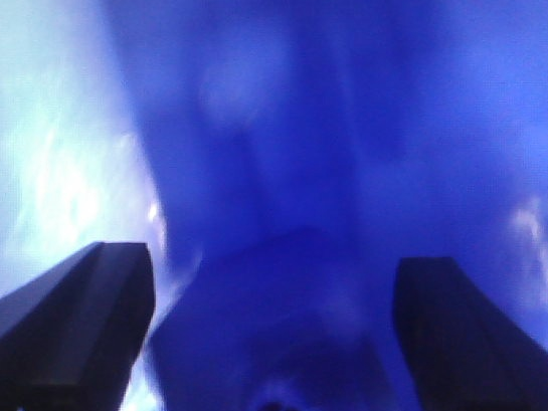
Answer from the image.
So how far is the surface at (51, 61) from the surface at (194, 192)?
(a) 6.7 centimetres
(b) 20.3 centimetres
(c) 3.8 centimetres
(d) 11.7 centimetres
(a) 6.7 centimetres
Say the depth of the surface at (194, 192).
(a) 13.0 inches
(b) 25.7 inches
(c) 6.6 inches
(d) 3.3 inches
(c) 6.6 inches
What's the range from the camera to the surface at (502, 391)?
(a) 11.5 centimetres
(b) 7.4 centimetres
(b) 7.4 centimetres
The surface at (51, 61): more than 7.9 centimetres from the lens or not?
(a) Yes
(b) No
(a) Yes
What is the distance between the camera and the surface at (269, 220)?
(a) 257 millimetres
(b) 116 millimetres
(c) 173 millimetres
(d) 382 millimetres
(c) 173 millimetres
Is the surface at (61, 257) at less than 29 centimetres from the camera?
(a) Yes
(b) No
(a) Yes
